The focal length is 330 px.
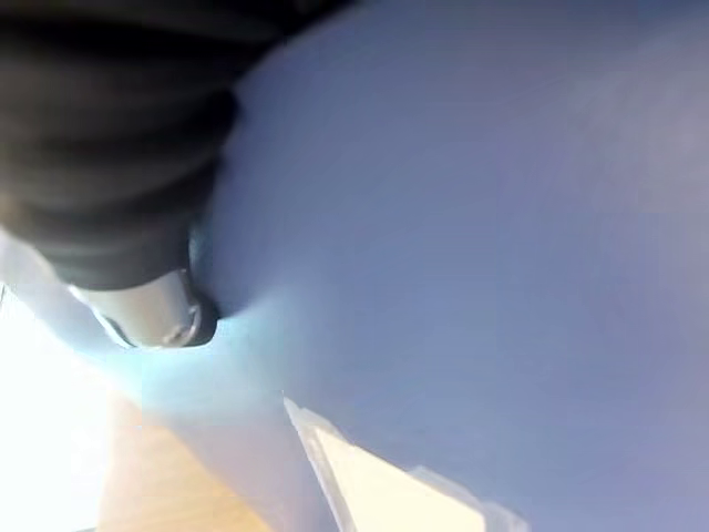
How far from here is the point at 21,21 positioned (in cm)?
8.4

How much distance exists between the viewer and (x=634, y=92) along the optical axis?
76mm

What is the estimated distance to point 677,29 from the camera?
6.8 cm

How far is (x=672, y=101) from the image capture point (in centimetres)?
7.4

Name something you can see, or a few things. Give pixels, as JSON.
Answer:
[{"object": "blue cover", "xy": [465, 222]}]

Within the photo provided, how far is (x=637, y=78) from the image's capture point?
0.075m

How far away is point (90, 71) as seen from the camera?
9.7 cm

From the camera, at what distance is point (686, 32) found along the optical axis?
0.068 meters

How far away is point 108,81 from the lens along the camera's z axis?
100 mm
